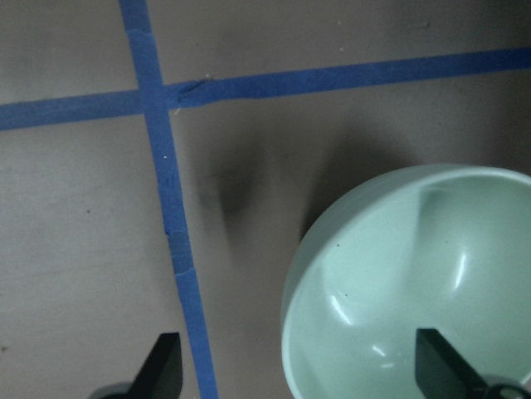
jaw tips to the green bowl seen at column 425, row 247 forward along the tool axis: 0.047 meters
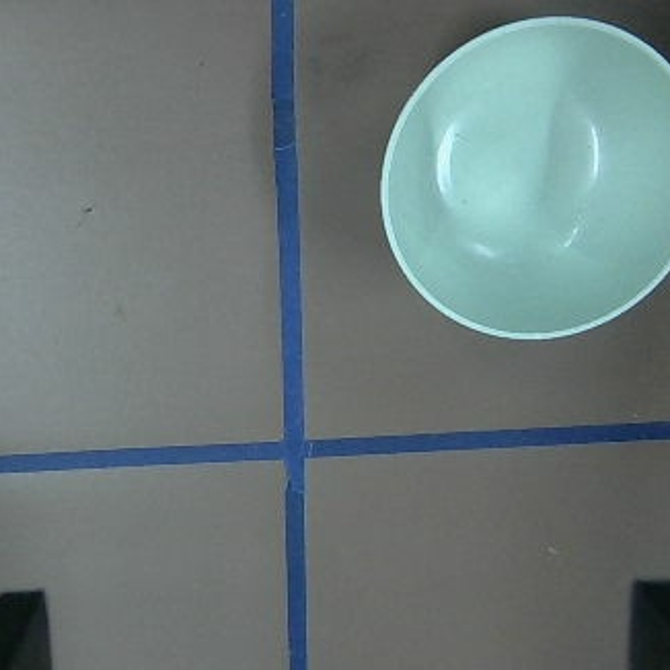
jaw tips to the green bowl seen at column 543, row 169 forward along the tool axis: 0.288 meters
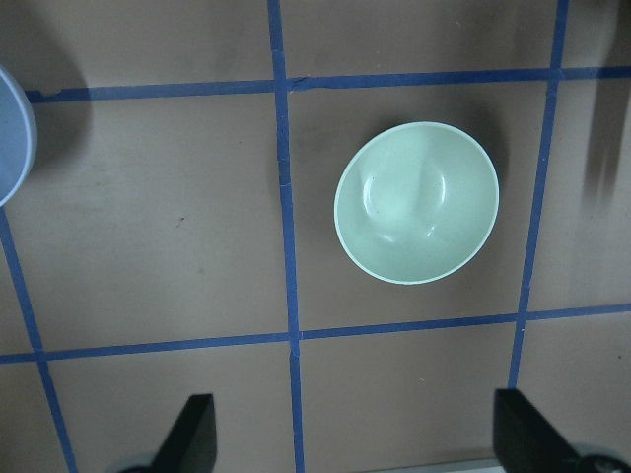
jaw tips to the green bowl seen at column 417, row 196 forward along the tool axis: 0.262 meters
